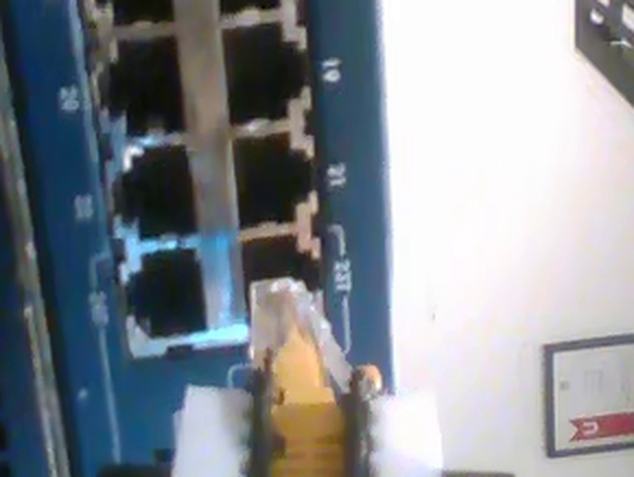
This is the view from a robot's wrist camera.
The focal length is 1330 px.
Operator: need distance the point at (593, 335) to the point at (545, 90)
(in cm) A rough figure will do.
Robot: 102 centimeters
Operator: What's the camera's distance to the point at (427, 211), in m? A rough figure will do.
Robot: 4.42 meters
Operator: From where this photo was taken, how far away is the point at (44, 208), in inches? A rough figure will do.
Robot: 6 inches
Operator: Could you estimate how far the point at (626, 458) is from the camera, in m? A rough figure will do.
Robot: 5.33 meters
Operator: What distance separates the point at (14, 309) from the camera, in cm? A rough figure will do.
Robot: 16 centimeters
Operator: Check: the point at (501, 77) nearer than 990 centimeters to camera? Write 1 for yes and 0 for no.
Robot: 1
